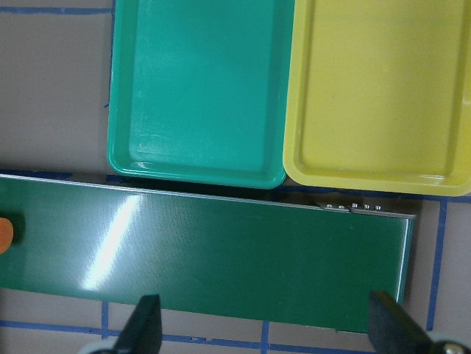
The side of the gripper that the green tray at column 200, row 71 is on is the left.
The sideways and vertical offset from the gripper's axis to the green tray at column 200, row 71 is 6.4 centimetres to the left and 16.9 centimetres up.
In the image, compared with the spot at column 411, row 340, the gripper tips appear higher.
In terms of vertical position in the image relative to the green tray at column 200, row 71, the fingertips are further down.
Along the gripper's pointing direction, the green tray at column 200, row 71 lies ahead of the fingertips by 34.3 centimetres.
